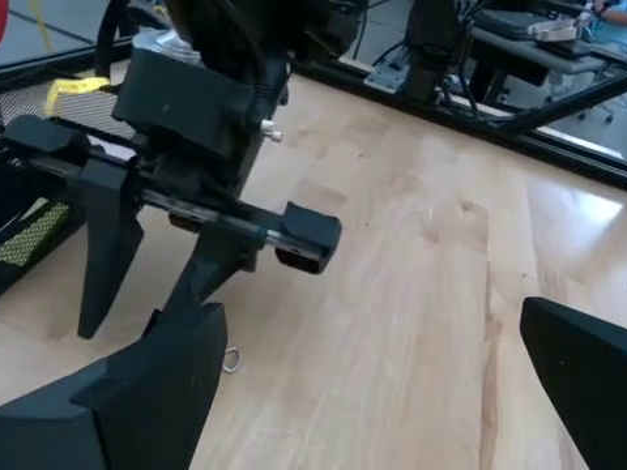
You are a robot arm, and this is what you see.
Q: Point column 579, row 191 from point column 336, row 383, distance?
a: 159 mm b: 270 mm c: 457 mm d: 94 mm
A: c: 457 mm
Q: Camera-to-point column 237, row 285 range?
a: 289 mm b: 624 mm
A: a: 289 mm
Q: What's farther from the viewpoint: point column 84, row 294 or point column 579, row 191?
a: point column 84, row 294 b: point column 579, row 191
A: b: point column 579, row 191
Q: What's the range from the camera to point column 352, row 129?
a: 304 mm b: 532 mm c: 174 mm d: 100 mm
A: b: 532 mm
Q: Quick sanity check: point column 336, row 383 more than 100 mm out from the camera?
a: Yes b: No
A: a: Yes
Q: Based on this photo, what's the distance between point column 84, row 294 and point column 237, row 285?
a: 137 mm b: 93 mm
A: b: 93 mm
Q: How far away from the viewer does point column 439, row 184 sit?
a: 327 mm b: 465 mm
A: b: 465 mm
